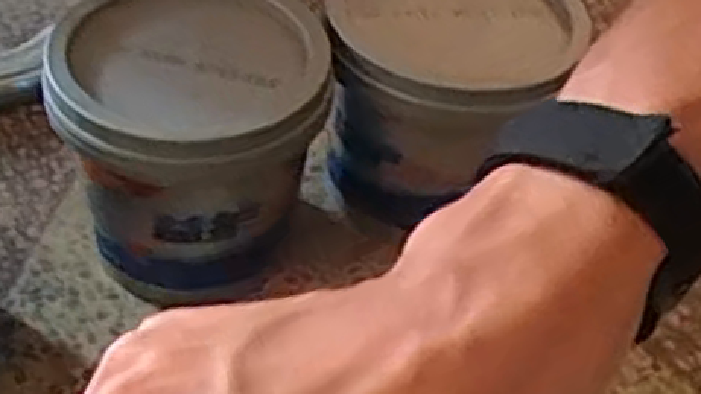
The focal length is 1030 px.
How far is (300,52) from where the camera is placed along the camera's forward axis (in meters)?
0.455

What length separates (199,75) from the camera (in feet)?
1.463

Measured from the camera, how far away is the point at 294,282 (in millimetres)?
509

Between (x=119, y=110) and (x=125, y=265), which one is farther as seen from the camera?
(x=125, y=265)

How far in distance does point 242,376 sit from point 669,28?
145 millimetres

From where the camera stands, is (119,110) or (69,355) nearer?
(119,110)

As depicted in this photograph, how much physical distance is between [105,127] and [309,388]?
217 millimetres

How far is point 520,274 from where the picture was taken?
240mm

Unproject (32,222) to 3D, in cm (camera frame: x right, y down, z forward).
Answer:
(-16.3, 1.3, 52.0)

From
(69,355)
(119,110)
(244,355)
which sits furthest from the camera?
(69,355)

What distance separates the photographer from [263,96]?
43.6 centimetres

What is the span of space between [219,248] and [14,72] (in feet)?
0.651

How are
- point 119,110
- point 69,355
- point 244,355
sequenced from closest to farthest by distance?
point 244,355 → point 119,110 → point 69,355

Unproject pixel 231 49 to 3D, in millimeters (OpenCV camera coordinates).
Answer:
(-53, -65, 456)

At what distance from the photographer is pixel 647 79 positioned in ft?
0.879

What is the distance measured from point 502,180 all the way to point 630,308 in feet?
0.146

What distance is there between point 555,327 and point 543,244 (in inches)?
0.80

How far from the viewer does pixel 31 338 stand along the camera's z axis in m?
0.468

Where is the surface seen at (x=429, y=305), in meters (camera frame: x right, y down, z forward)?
(0.018, 0.025, 0.241)

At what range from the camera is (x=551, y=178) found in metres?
0.255

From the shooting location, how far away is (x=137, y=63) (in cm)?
44.8

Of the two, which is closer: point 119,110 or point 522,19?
point 119,110

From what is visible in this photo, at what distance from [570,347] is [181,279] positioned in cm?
27.4
